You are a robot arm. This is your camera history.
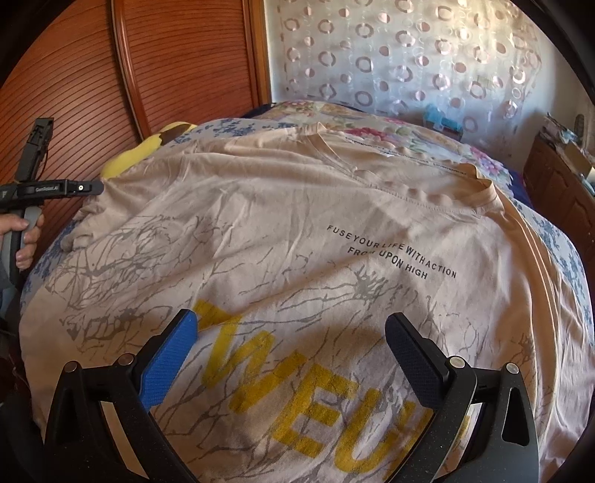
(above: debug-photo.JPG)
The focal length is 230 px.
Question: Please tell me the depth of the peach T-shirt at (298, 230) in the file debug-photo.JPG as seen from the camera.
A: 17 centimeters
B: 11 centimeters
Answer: A: 17 centimeters

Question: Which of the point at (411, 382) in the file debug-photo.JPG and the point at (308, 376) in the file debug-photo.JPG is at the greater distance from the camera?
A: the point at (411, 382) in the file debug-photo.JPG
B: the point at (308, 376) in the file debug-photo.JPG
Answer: B: the point at (308, 376) in the file debug-photo.JPG

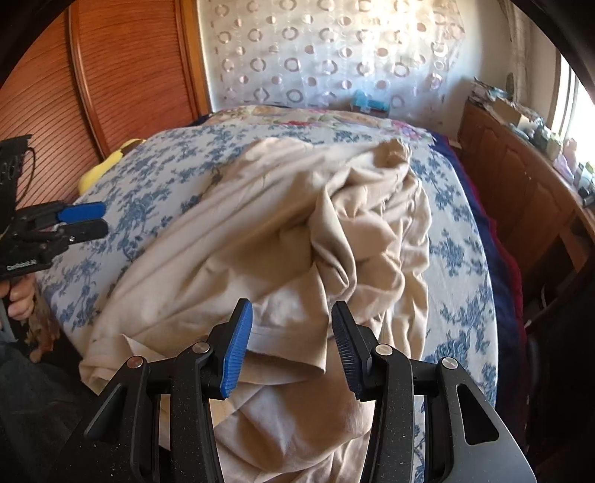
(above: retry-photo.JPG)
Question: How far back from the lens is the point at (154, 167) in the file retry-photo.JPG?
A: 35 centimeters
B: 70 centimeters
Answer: A: 35 centimeters

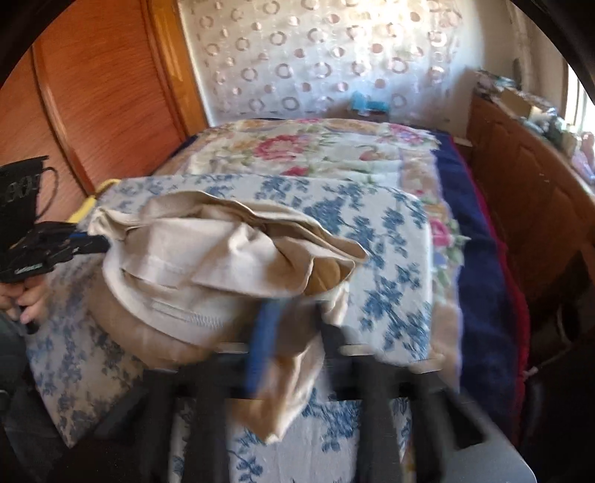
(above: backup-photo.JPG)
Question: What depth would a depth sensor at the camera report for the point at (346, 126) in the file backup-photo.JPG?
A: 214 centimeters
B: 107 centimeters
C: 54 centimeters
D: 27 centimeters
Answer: B: 107 centimeters

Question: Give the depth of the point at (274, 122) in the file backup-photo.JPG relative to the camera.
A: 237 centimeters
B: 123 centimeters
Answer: B: 123 centimeters

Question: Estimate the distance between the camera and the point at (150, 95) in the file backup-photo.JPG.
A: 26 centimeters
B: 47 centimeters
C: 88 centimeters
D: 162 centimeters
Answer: C: 88 centimeters

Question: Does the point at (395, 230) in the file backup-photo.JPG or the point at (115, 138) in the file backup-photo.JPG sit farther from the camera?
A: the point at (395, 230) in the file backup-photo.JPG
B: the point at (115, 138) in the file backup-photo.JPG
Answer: B: the point at (115, 138) in the file backup-photo.JPG

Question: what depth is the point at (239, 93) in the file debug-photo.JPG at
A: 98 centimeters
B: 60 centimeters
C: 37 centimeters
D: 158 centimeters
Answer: A: 98 centimeters

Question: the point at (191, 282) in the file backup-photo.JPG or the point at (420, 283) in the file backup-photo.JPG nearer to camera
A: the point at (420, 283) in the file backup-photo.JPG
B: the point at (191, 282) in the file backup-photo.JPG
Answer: B: the point at (191, 282) in the file backup-photo.JPG

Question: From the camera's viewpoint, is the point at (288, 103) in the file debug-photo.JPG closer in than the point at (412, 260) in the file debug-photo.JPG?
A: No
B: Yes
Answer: A: No

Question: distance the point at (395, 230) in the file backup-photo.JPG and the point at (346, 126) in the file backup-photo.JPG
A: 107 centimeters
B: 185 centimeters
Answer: A: 107 centimeters

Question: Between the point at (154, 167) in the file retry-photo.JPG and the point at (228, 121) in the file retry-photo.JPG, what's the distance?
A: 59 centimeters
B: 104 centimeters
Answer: B: 104 centimeters

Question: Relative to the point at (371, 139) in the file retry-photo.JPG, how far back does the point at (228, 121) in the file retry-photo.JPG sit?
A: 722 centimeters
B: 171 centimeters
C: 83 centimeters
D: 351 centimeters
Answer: C: 83 centimeters

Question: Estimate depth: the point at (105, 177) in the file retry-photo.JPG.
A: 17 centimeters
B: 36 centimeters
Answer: B: 36 centimeters

